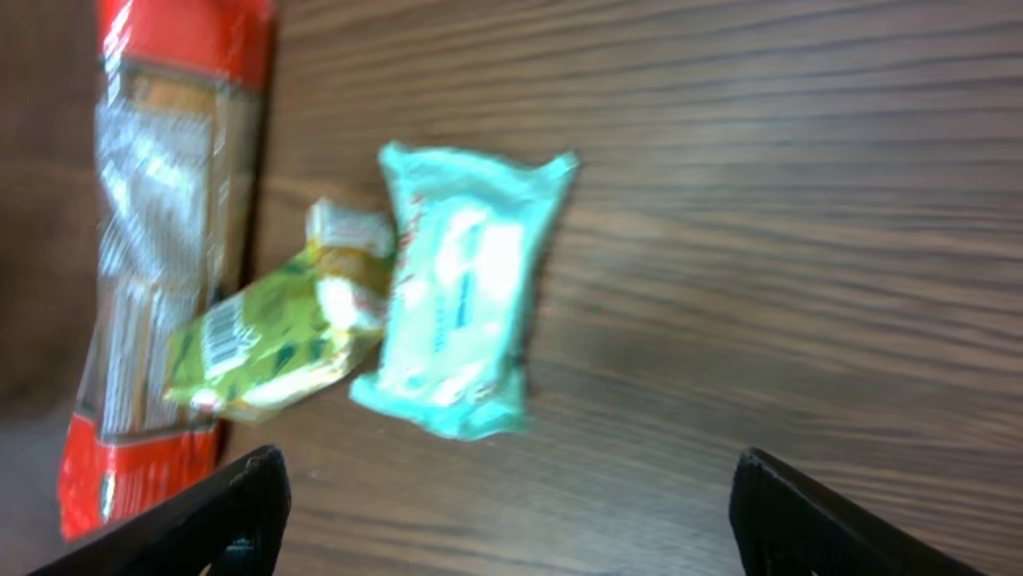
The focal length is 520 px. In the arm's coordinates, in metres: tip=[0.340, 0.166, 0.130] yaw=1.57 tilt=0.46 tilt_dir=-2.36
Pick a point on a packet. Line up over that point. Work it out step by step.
Packet: pixel (477, 202)
Where the gripper would land: (614, 335)
Offset right in the picture ≈ -0.052 m
Offset up in the picture ≈ 0.056 m
Picture right, in the arm's axes = (cos(yaw), sin(yaw)) = (cos(1.57), sin(1.57)) = (0.001, 1.000)
Picture up, in the arm's axes = (-sin(yaw), cos(yaw)) = (-1.000, 0.001)
Move = offset right × picture right + offset up × picture up = -0.052 × (0.001, 1.000) + 0.056 × (-1.000, 0.001) = (-0.056, -0.052) m
Goal = tip + move = (0.340, 0.166) + (-0.056, -0.052) = (0.284, 0.114) m
Distance to move = √((-0.056)² + (-0.052)²) = 0.076 m
Lined up already (within 0.02 m)? 0.076 ≥ 0.02, so no
